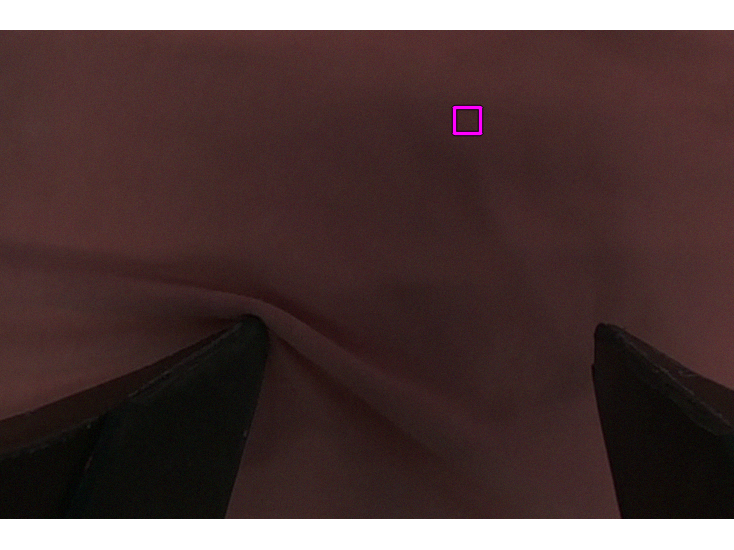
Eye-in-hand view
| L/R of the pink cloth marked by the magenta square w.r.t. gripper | Right. |
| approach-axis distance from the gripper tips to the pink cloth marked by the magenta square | 4.8 cm. |
